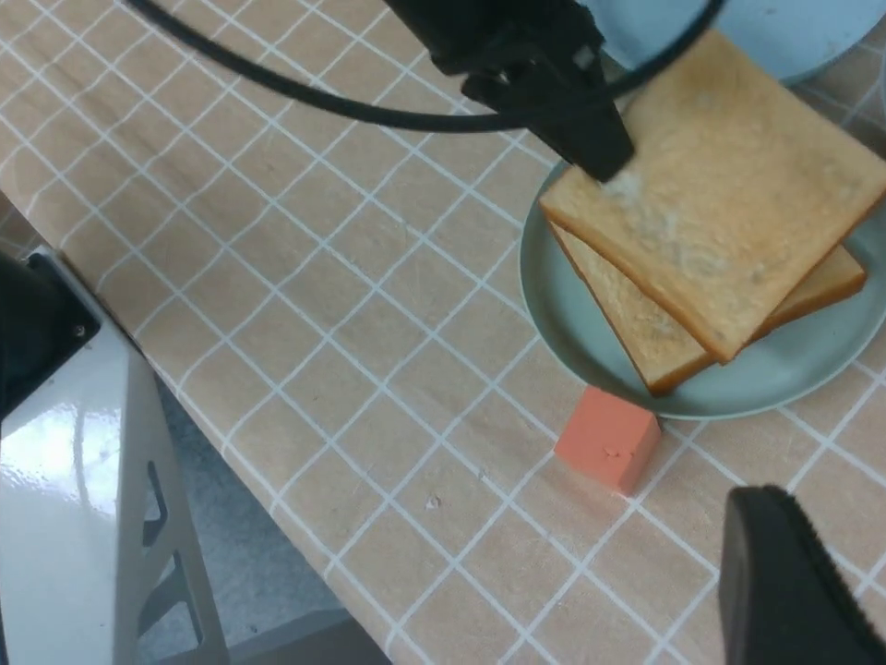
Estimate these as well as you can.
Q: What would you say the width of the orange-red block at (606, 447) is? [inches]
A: approximately 1.7 in
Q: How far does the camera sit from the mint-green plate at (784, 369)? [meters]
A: approximately 0.402 m
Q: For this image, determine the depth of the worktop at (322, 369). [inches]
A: approximately 18.2 in
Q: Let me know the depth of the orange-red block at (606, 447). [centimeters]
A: approximately 37.5 cm
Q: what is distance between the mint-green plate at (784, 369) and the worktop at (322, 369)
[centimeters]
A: approximately 24.3 cm
